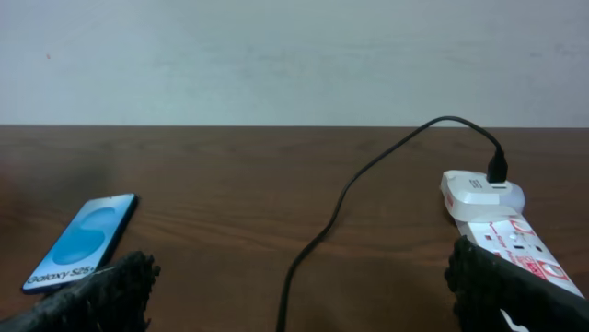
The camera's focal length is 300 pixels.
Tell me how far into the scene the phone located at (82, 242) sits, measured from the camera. approximately 35 centimeters
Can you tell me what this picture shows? A brown wooden-looking surface holds a phone on the left and a white charger plugged into a white power strip on the right, with a black cable running from the charger, dark gripper fingers at the lower edges and a pale wall behind.
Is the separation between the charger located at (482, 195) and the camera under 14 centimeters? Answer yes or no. no
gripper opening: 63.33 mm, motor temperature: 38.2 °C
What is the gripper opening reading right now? 63.33 mm
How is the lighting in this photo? The lighting is fairly dim, but the main objects are still easy to make out.
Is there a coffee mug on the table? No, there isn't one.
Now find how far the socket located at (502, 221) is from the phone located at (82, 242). approximately 47 centimeters
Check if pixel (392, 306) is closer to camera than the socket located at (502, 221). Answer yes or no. yes
